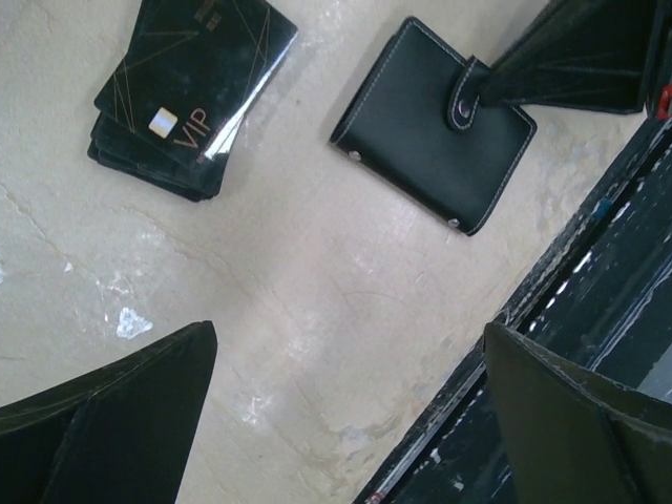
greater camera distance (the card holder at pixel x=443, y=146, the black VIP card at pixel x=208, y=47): The card holder.
